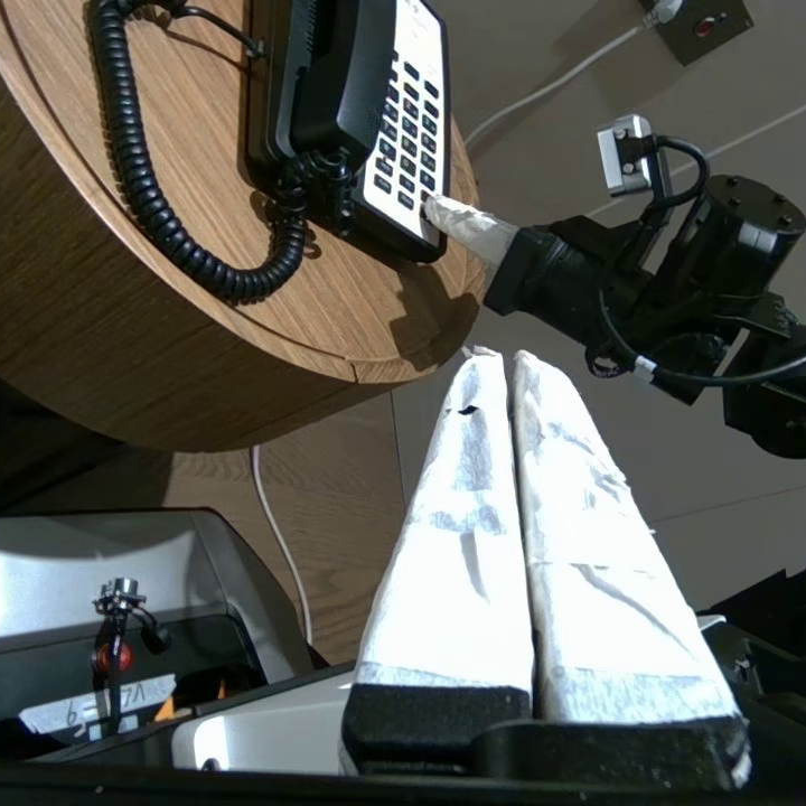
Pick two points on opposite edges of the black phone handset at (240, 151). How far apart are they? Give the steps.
Physical size ≈ 13.9 cm
Endpoints: (109, 151), (369, 151)
Apparent size = 369 - 109 = 260 px
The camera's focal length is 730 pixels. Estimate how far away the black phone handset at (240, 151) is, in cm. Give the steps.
Distance = focal length * physical size / apparent size = 730 * 13.9 / 260 = 39.0 cm
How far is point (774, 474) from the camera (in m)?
1.054
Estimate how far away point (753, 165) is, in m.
1.125
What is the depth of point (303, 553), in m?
1.205
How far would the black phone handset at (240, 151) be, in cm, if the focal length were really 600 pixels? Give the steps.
Distance = focal length * physical size / apparent size = 600 * 13.9 / 260 = 32.1 cm
